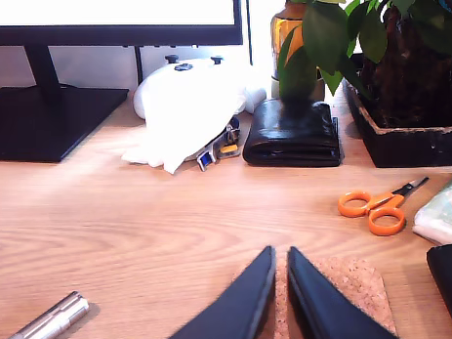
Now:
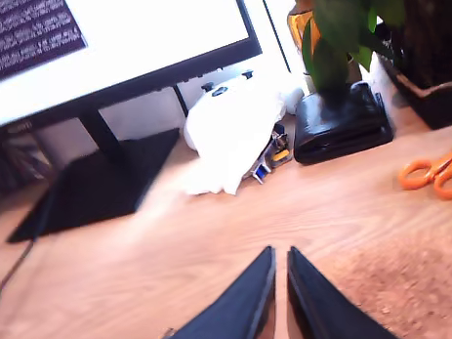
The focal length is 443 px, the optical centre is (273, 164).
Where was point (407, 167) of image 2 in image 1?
[348, 195]
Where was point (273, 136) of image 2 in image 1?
[227, 128]
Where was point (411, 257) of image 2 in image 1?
[333, 279]
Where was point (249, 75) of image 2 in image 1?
[218, 61]
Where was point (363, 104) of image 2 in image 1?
[321, 123]
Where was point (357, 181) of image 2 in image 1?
[297, 194]
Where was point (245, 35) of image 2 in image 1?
[231, 21]
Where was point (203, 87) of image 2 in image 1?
[167, 57]
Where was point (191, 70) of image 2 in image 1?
[166, 38]
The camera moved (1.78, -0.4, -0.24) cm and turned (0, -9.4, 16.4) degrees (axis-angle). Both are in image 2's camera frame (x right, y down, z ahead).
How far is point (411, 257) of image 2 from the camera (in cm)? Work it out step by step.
Match in image 1: (333, 279)
Lens distortion: small
Without the rotation = (333, 279) rotated by (0, 9.4, -16.4) degrees = (440, 251)
Parallax in x = 440 − 411 = 29 px
Pixels from centre = 440 − 273 = 167 px
Depth = (focal length × move right − pixels from centre × move ahead) / parallax = (443 × 1.78 − 167 × (-0.24)) / 29 = (788.54 − (-40.08)) / 29 = 828.62 / 29 = 28.6 cm
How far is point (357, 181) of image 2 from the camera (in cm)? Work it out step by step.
Match in image 1: (297, 194)
Lens distortion: small
Without the rotation = (297, 194) rotated by (0, 9.4, -16.4) degrees = (378, 176)
Parallax in x = 378 − 357 = 21 px
Pixels from centre = 378 − 273 = 105 px
Depth = (focal length × move right − pixels from centre × move ahead) / parallax = (443 × 1.78 − 105 × (-0.24)) / 21 = (788.54 − (-25.2)) / 21 = 813.74 / 21 = 38.7 cm
